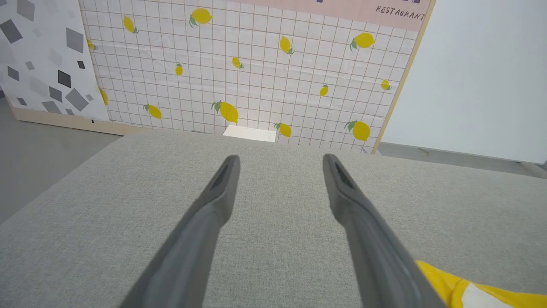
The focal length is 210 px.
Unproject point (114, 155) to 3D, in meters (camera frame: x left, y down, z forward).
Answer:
(0.277, 0.016, 0.361)

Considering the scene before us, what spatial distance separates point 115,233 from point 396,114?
1.23 metres

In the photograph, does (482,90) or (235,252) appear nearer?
(235,252)

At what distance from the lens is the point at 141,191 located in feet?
0.92

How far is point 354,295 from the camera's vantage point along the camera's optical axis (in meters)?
0.19

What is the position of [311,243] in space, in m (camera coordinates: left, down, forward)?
(-0.045, 0.109, 0.235)

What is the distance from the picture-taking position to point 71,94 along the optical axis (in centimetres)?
96.1

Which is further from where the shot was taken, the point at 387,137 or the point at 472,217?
the point at 387,137

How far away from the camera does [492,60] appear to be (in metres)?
0.92

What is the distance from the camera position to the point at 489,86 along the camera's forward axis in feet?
3.23

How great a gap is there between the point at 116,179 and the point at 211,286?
0.22m

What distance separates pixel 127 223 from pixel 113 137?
3.437 ft

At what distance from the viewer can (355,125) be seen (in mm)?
941

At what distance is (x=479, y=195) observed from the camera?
35.0cm

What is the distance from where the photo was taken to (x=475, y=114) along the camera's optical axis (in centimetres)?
105.9

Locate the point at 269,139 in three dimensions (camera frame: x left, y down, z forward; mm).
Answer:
(13, -30, 907)

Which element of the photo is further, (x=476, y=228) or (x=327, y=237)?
(x=476, y=228)

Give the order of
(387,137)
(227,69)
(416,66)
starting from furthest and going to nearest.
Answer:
(387,137)
(416,66)
(227,69)

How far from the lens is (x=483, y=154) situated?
117.5 cm

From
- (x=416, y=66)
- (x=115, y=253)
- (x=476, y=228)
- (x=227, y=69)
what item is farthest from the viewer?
(x=416, y=66)

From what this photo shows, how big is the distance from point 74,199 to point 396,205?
1.443ft

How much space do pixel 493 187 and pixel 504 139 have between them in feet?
3.83

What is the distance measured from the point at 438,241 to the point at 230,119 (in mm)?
858
